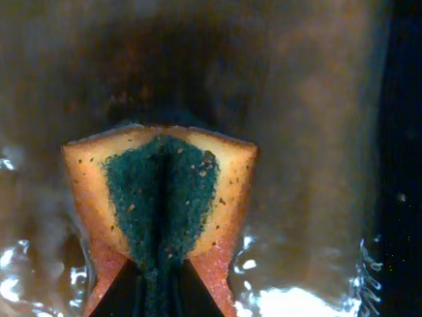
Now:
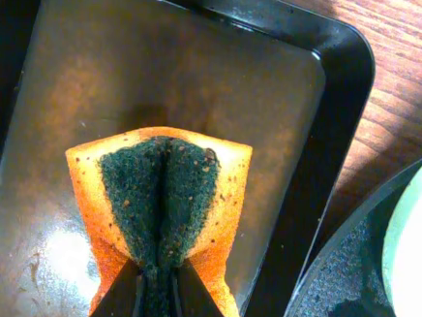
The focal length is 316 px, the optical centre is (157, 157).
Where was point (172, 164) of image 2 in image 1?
moved
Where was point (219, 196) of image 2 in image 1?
moved
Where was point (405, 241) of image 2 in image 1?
out of view
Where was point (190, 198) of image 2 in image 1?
moved
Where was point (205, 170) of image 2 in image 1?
moved
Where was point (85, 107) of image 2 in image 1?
out of view
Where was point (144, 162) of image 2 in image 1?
moved
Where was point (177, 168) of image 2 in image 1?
moved
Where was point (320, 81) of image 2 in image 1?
out of view
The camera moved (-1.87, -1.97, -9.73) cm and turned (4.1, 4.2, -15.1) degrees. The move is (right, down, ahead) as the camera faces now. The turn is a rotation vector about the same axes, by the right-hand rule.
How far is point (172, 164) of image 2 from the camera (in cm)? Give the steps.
Same point in image 1: it moved, so can't triangulate
Depth ~ 8.7 cm
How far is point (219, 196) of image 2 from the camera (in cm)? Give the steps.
Same point in image 1: it moved, so can't triangulate
Depth ~ 8.7 cm
